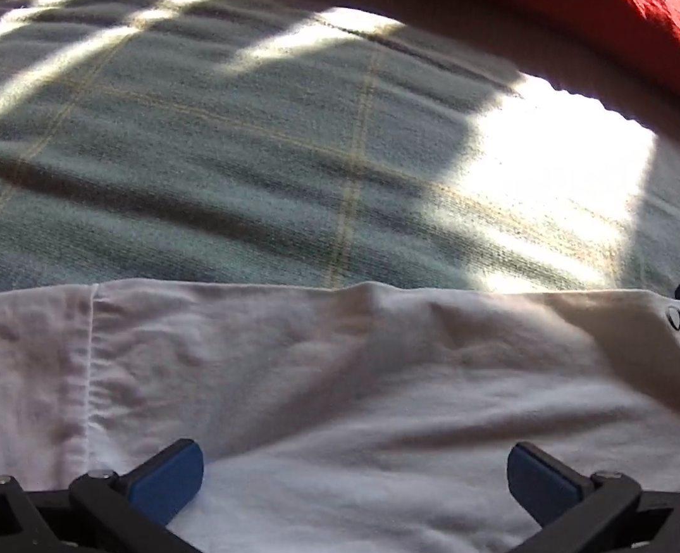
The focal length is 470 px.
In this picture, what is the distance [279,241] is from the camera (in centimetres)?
19.9

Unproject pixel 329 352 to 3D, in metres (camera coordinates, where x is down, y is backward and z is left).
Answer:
(0.028, -0.172, 0.004)

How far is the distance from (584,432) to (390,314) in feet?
0.340

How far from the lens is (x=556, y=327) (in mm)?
211

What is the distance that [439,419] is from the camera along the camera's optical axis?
0.169m

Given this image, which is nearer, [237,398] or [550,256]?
[237,398]

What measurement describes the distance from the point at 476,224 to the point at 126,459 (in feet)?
0.625

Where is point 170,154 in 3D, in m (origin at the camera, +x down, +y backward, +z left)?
(-0.059, -0.210, 0.080)

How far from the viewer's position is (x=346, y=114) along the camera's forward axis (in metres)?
0.254

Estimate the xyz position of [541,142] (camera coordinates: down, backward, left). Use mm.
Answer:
(-95, -294, -136)

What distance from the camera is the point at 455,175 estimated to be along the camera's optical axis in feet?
0.816

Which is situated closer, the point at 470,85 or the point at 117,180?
the point at 117,180

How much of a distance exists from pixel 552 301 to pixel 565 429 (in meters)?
0.066

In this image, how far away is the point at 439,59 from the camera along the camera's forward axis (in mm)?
317

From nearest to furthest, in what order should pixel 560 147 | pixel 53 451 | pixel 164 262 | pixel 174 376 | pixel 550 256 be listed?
pixel 53 451
pixel 174 376
pixel 164 262
pixel 550 256
pixel 560 147

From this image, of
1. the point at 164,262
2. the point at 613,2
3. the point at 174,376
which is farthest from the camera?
the point at 613,2

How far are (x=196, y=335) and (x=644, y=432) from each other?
21.2 centimetres

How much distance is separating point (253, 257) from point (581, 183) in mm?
222

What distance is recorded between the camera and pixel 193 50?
10.17 inches

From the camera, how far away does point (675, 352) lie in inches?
7.96

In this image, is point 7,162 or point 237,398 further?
point 7,162

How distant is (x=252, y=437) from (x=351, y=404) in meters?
0.038

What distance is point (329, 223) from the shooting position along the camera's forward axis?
20.9cm
